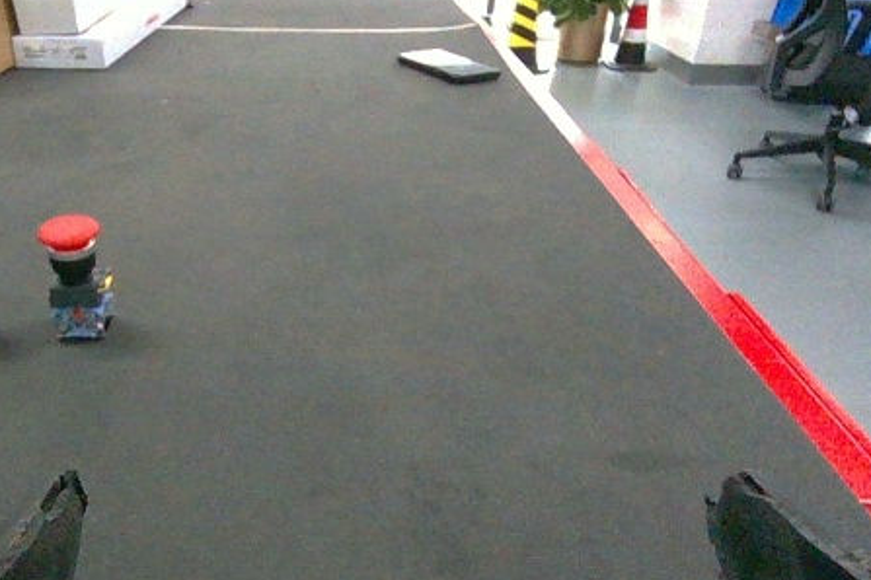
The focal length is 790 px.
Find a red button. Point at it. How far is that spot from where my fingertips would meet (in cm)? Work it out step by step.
Where the fingertips would meet: at (390, 496), depth ≈ 10.1 cm
Red button: at (71, 232), depth ≈ 49.1 cm
Ahead = object depth − fingertip depth = 49.1 − 10.1 = 39.0 cm
Right of the fingertips ≈ -16.5 cm
Down from the fingertips ≈ -7.7 cm
Distance = √(ahead² + right² + down²) = √(39.0² + (-16.5)² + (-7.7)²) = 43.0 cm
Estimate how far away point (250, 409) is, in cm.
46.3
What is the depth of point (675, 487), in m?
0.41
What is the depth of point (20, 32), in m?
1.16
